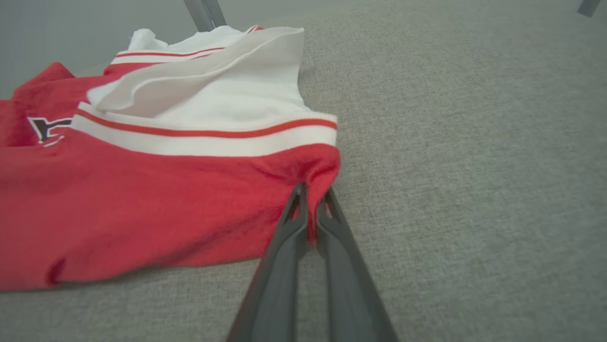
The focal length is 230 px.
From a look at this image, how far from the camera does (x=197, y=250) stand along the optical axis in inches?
4.31

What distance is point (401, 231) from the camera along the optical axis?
0.100m

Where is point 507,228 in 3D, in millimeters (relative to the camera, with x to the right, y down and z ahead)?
(85, 24, 94)

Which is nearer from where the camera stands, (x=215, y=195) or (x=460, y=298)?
(x=460, y=298)

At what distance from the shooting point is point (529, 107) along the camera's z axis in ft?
0.425

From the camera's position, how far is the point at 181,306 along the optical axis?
97 mm

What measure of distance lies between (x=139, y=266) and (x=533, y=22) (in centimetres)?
33.8

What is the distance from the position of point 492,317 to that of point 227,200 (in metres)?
0.118

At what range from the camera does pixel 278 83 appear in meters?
0.167

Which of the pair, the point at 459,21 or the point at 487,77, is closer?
the point at 487,77

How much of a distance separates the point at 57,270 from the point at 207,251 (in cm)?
7.6

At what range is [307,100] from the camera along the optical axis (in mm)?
159

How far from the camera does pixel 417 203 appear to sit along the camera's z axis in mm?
105

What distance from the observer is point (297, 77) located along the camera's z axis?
172 mm

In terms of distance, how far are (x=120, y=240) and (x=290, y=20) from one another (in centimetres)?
25.8

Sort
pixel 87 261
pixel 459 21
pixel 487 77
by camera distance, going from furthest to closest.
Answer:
pixel 459 21, pixel 487 77, pixel 87 261

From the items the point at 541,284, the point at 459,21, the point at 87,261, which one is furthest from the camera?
the point at 459,21

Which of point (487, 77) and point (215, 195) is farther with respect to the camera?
point (487, 77)

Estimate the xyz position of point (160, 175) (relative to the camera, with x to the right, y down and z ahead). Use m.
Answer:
(-0.081, 0.003, 0.131)

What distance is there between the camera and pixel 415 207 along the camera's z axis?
105 mm

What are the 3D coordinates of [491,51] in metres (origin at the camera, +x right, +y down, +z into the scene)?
(0.141, -0.089, 0.168)

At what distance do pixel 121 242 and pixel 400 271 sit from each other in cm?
12.9

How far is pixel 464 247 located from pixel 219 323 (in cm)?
10.3
